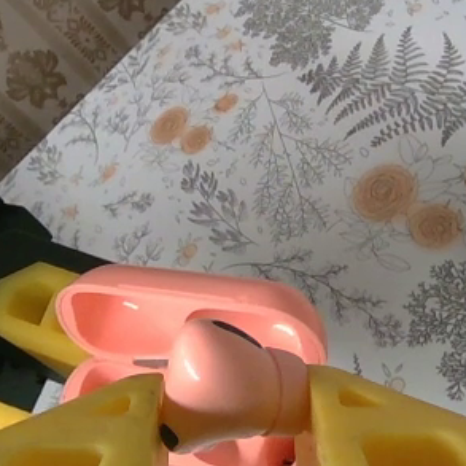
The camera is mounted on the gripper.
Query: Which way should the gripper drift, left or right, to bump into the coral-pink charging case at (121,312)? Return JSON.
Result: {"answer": "left"}
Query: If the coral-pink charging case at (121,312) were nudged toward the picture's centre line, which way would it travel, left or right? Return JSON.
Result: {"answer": "right"}
